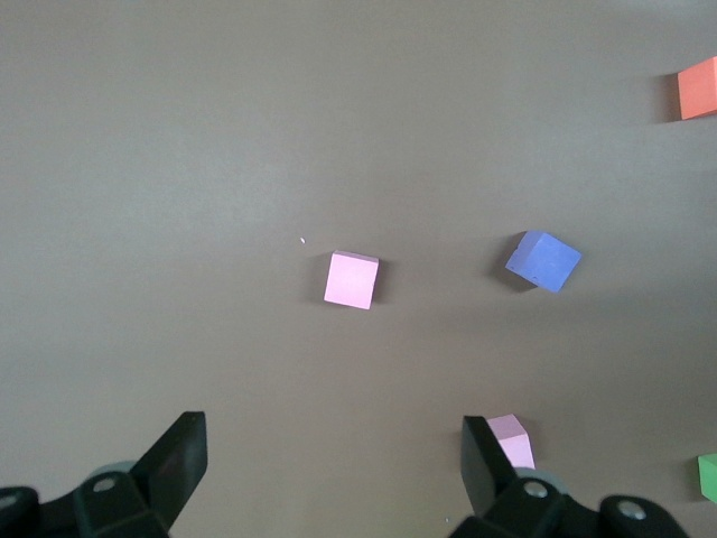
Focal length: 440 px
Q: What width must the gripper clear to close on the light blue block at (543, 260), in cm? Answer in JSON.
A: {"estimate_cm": 7.3}
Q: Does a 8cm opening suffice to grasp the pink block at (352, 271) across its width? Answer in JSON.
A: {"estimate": true}
